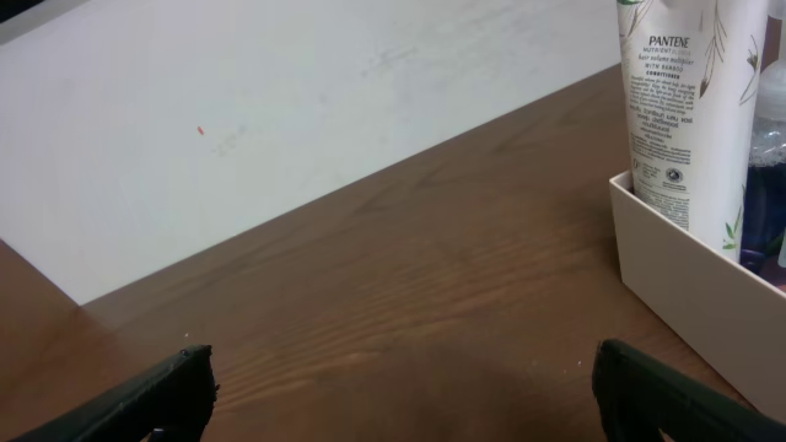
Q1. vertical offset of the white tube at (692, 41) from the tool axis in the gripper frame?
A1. up by 6.8 centimeters

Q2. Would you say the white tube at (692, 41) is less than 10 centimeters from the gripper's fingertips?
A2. nope

